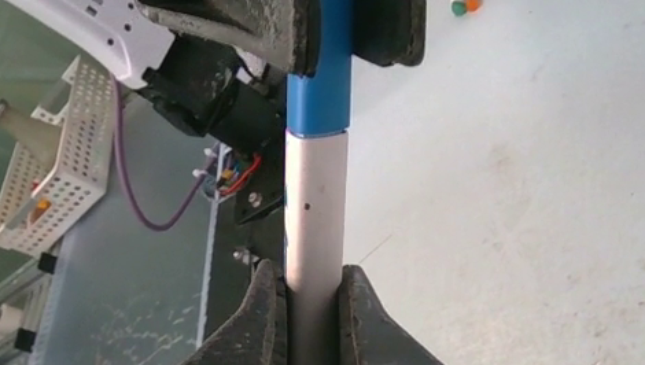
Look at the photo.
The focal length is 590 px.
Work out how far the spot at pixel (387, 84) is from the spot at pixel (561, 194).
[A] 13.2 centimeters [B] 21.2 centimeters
[B]
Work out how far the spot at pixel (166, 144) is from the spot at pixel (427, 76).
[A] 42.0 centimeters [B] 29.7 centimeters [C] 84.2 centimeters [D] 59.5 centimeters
[A]
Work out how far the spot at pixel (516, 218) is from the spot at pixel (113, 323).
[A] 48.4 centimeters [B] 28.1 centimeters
[A]
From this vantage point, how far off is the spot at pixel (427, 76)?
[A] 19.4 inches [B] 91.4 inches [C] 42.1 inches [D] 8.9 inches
[A]
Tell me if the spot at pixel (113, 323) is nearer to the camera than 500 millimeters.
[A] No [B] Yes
[A]
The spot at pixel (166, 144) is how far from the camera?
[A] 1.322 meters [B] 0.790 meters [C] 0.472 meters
[B]
